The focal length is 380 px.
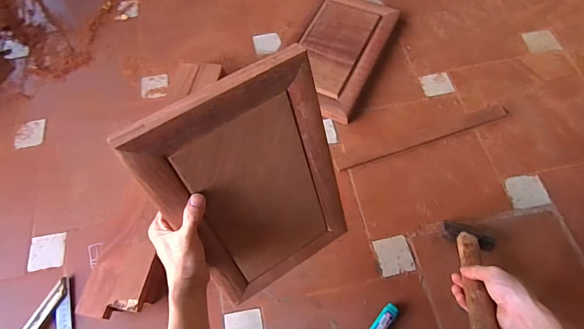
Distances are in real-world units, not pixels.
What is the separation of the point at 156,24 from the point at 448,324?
1.012 metres

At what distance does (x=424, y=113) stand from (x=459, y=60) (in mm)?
189

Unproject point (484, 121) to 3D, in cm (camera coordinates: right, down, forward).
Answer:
(43.4, -9.6, 84.7)

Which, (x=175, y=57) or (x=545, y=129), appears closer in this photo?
(x=545, y=129)

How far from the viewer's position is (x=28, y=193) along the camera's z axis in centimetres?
80.6

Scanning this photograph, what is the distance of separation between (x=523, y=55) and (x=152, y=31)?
0.958 meters

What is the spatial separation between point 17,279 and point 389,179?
753 millimetres

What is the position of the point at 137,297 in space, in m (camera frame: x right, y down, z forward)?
(-0.264, 0.227, 0.644)

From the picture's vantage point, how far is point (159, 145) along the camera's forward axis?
1.303 feet

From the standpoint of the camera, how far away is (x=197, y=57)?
0.971m

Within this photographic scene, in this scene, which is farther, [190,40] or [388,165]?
[190,40]

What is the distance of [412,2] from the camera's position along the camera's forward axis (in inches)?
40.73

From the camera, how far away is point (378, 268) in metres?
0.715

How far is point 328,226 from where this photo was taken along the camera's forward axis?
646 mm

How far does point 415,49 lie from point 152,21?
2.374 feet

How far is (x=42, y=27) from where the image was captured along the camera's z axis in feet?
3.447

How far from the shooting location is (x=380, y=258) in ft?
2.359

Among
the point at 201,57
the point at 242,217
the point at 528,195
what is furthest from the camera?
the point at 201,57

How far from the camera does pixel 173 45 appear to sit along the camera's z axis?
1.006 m

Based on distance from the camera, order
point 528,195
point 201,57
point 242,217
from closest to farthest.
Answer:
point 242,217, point 528,195, point 201,57

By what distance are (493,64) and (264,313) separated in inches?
30.63

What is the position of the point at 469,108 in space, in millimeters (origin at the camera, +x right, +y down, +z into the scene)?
(410, -129, 868)
